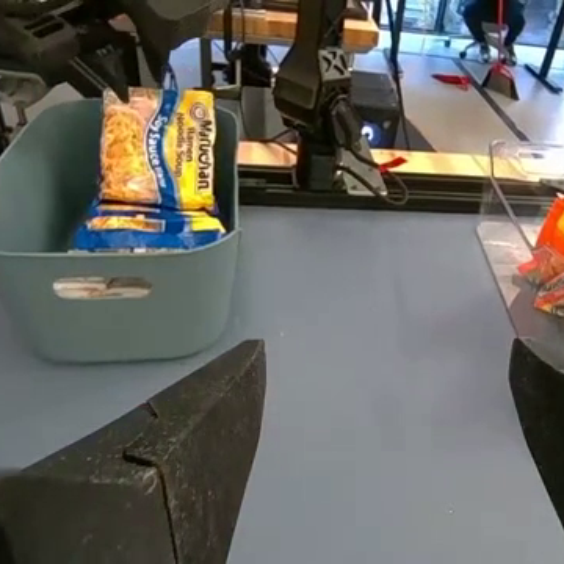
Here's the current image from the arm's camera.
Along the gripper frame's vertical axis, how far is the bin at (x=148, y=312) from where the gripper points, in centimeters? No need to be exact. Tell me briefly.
Move 9 centimetres down.
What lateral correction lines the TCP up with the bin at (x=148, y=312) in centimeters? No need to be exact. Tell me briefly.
That's 16 centimetres to the left.
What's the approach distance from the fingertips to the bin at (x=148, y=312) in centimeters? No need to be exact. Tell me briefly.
It's 23 centimetres.
